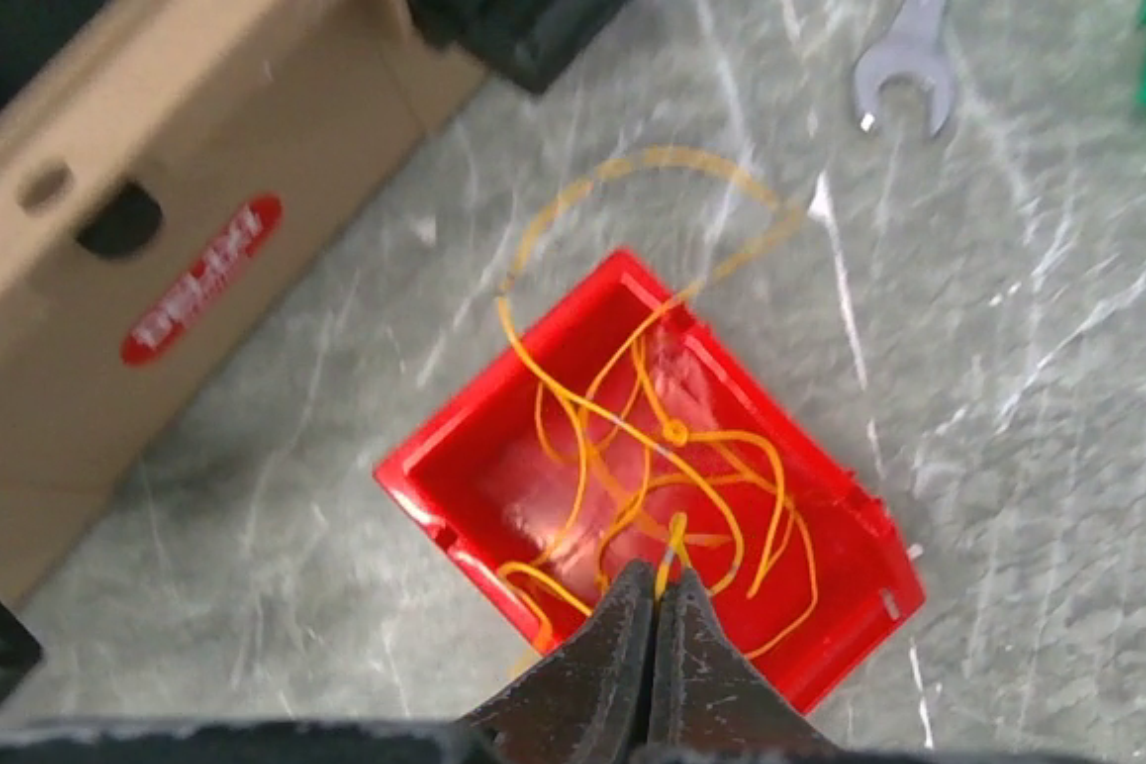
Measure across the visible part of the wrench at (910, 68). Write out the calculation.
Physical size ≈ 4.4 cm
Edges: (856, 68), (951, 68)
Apparent size = 951 - 856 = 95 px
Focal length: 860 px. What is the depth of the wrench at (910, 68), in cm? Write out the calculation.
Distance = focal length · physical size / apparent size = 860 · 4.4 / 95 = 39.8 cm
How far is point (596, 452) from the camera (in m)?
0.37
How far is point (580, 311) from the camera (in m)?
0.30
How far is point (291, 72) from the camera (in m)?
0.26
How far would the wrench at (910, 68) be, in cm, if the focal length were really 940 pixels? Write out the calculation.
Distance = focal length · physical size / apparent size = 940 · 4.4 / 95 = 43.5 cm
